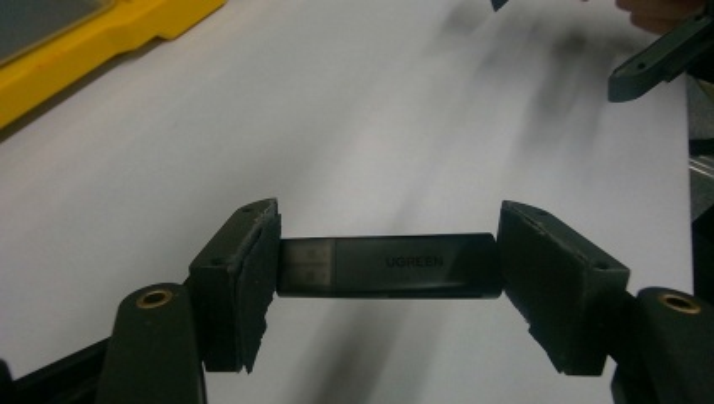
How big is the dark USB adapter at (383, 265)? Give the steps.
Physical size ≈ 5.4 cm
Opposite edges: (280, 265), (497, 265)
Size in pixels = 497 − 280 = 217 px
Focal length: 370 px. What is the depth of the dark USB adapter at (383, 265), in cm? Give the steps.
Depth = focal length × physical size ÷ size in pixels = 370 × 5.4 ÷ 217 = 9.2 cm
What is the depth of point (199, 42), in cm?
22.3
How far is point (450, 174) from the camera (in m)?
0.194
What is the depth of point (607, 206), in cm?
19.5
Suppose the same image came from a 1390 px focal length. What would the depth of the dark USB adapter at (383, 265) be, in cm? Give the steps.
Depth = focal length × physical size ÷ size in pixels = 1390 × 5.4 ÷ 217 = 34.6 cm
